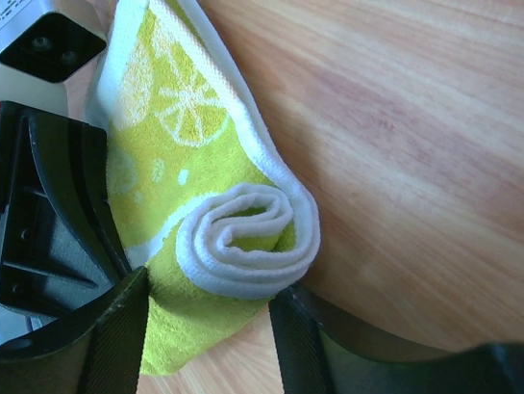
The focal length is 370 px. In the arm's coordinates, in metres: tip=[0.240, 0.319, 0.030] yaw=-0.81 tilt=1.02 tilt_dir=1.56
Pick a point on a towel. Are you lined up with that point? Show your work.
Towel: pixel (211, 209)
Where the gripper would land if it went straight down: (209, 280)
Error right in the picture ≈ 0.018 m
Error up in the picture ≈ 0.033 m
Picture right, in the arm's axes = (cos(yaw), sin(yaw)) = (cos(-0.81), sin(-0.81)) = (0.689, -0.724)
Picture up, in the arm's axes = (-sin(yaw), cos(yaw)) = (0.724, 0.689)
Move = error right × picture right + error up × picture up = 0.018 × (0.689, -0.724) + 0.033 × (0.724, 0.689) = (0.036, 0.010) m
Target = tip + move = (0.240, 0.319) + (0.036, 0.010) = (0.276, 0.329) m
Distance to move = √(0.036² + 0.010²) = 0.037 m
Lined up (within 0.02 m)? 0.037 ≥ 0.02, so no
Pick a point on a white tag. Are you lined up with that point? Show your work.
White tag: pixel (6, 14)
Where the gripper would land if it went straight down: (209, 280)
Error right in the picture ≈ -0.101 m
Error up in the picture ≈ 0.113 m
Picture right, in the arm's axes = (cos(yaw), sin(yaw)) = (cos(-0.81), sin(-0.81)) = (0.689, -0.724)
Picture up, in the arm's axes = (-sin(yaw), cos(yaw)) = (0.724, 0.689)
Move = error right × picture right + error up × picture up = -0.101 × (0.689, -0.724) + 0.113 × (0.724, 0.689) = (0.012, 0.151) m
Target = tip + move = (0.240, 0.319) + (0.012, 0.151) = (0.252, 0.470) m
Distance to move = √(0.012² + 0.151²) = 0.151 m
Lined up (within 0.02 m)? 0.151 ≥ 0.02, so no
